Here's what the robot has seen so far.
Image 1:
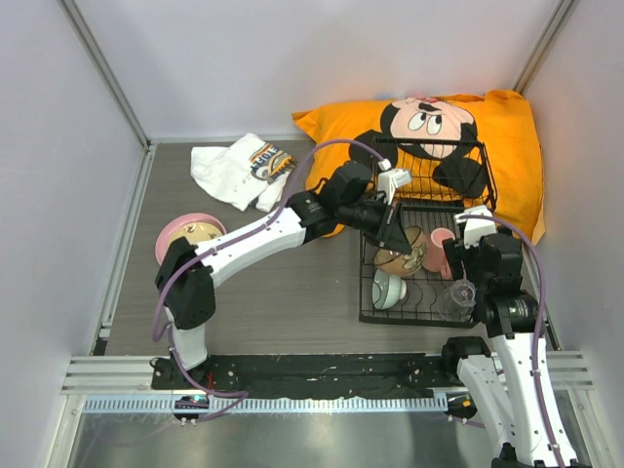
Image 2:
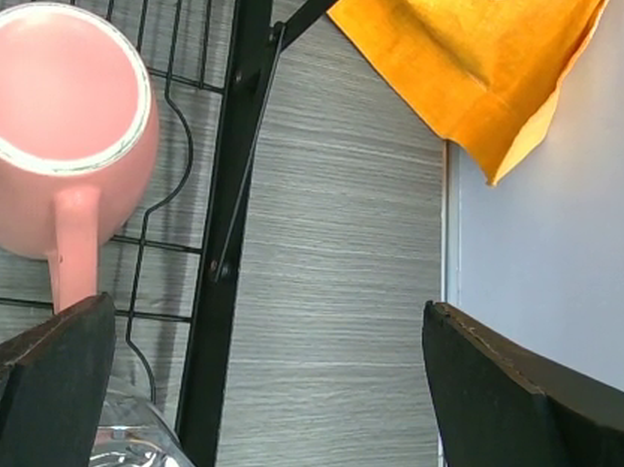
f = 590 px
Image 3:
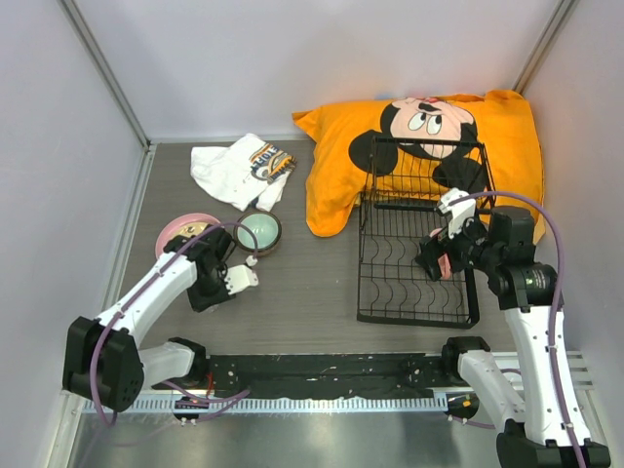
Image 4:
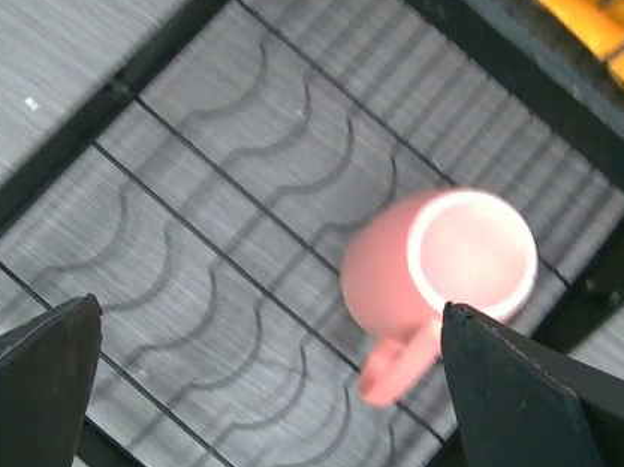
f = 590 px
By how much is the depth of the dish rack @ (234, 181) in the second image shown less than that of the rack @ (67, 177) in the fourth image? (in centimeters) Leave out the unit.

7.6

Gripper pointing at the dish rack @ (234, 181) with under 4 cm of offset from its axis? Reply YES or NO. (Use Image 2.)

NO.

